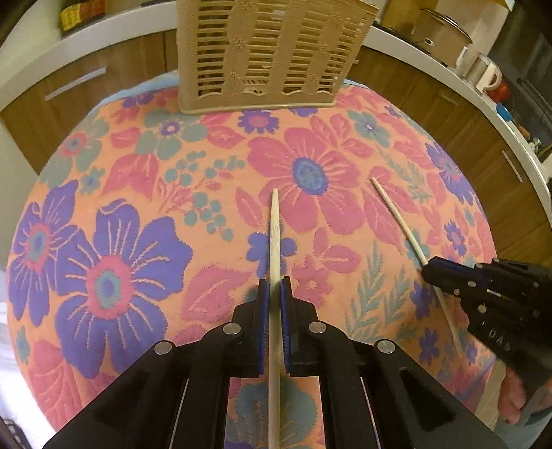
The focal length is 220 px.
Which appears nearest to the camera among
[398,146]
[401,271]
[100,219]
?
[100,219]

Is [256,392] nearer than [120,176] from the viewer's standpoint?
Yes

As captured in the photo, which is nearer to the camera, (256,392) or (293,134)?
(256,392)

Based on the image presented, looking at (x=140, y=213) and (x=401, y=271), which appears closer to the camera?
(x=140, y=213)

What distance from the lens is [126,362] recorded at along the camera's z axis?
89 millimetres

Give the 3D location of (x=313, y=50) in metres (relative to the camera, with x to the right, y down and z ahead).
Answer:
(0.036, -0.167, 0.161)

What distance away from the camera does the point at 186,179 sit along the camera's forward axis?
15.3 cm

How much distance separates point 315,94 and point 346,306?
220mm

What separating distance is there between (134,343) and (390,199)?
231mm

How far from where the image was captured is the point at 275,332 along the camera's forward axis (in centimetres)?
11.6

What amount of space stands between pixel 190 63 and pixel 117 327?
0.672 ft

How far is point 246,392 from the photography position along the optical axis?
0.098 meters

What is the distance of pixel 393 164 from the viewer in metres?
0.212

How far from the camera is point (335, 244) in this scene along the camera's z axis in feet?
0.499

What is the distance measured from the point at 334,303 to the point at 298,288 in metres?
0.026

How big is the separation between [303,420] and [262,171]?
0.586 ft

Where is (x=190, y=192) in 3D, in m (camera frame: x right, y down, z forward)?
(-0.061, -0.023, 0.148)

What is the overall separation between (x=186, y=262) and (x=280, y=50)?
191 millimetres

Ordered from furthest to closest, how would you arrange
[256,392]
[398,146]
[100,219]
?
1. [398,146]
2. [100,219]
3. [256,392]

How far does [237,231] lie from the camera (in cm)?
14.2

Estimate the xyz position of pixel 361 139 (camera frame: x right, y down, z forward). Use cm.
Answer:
(9.5, -9.5, 22.0)

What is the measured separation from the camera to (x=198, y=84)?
0.164 m

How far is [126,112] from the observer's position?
0.579 feet
